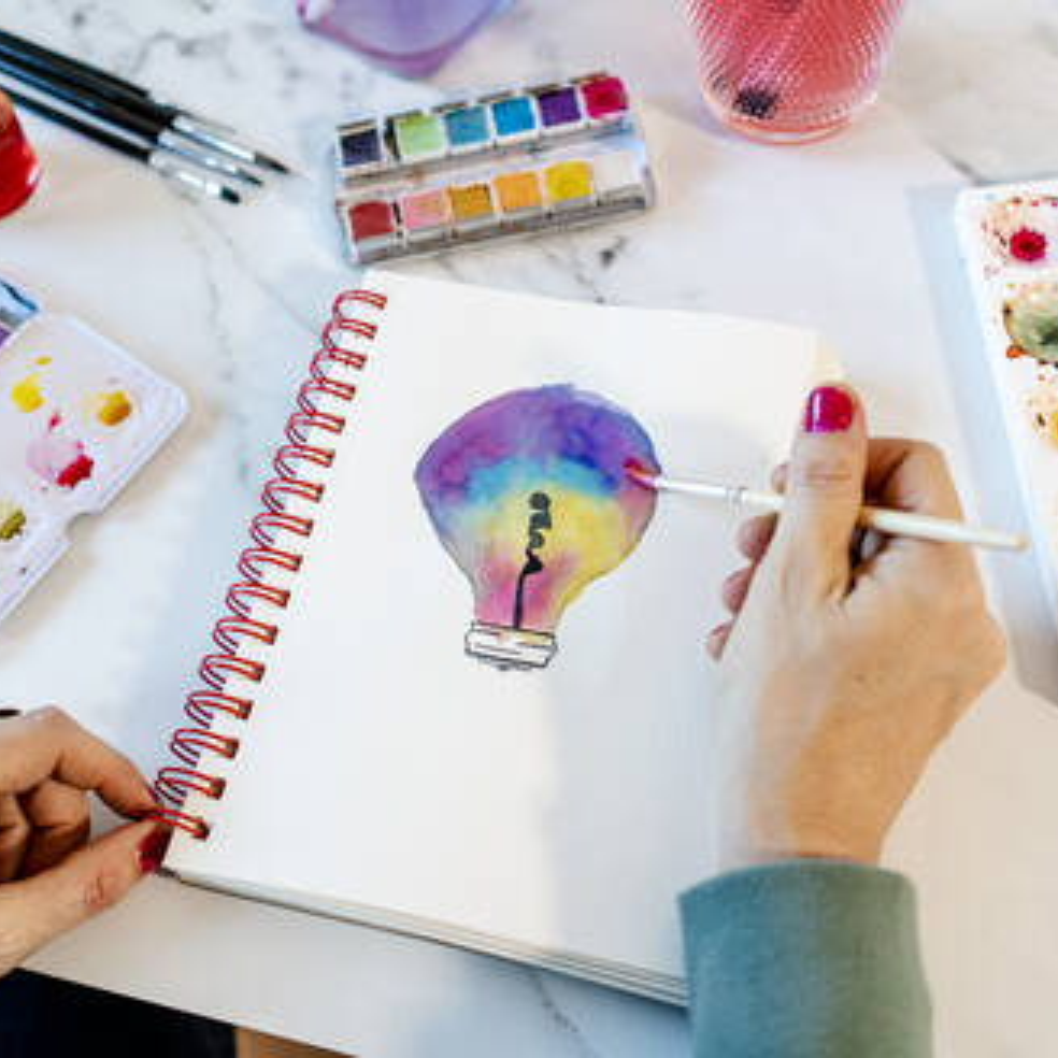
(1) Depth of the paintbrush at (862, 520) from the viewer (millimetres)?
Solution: 616 mm
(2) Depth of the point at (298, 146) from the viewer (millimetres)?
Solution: 758 mm
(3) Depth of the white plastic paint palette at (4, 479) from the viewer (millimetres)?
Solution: 701 mm
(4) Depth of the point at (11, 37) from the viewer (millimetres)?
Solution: 767 mm
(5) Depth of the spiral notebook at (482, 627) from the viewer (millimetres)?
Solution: 659 mm
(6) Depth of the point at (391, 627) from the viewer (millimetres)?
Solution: 661 mm
